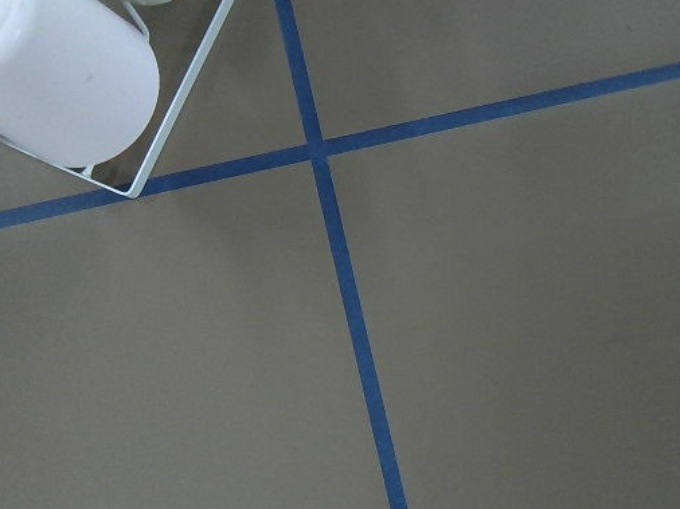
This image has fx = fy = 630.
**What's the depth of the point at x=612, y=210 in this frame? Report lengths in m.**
Approx. 0.373 metres.

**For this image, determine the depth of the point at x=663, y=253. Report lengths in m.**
Approx. 0.371 metres.

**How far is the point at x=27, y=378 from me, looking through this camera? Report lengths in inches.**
Approx. 14.7 inches.

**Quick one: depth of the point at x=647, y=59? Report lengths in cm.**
Approx. 37.7 centimetres.

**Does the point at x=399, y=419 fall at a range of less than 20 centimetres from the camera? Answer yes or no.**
No.

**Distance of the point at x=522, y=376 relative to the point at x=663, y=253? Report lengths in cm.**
Approx. 11.5 centimetres.

